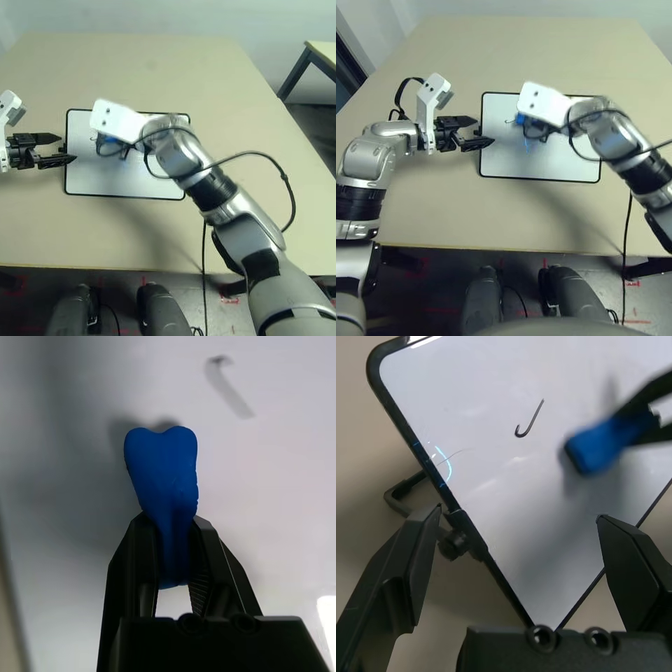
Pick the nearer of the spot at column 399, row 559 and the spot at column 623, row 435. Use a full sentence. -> In the comparison between the spot at column 399, row 559 and the spot at column 623, row 435, the closer to the camera is the spot at column 399, row 559.
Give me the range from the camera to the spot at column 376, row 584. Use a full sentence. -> In camera coordinates, the spot at column 376, row 584 has a depth of 72 mm.
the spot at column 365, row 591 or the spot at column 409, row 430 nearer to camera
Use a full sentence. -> Comparing the spot at column 365, row 591 and the spot at column 409, row 430, the smaller distance from the camera belongs to the spot at column 365, row 591.
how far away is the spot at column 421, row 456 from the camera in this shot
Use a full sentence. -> The estimated depth of the spot at column 421, row 456 from the camera is 125 mm.
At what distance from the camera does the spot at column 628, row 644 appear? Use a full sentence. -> Relative to the camera, the spot at column 628, row 644 sits at a depth of 59 mm.
